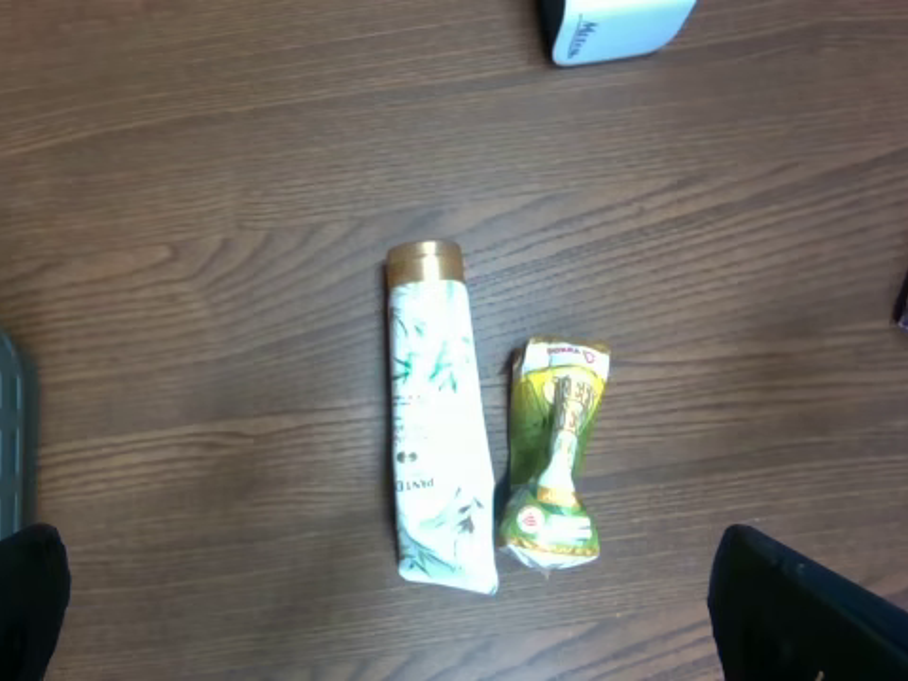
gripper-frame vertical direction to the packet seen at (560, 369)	down
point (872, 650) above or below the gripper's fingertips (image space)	below
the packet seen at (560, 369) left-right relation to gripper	right
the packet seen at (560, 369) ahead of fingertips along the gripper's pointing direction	0.251 metres
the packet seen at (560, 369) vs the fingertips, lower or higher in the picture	higher
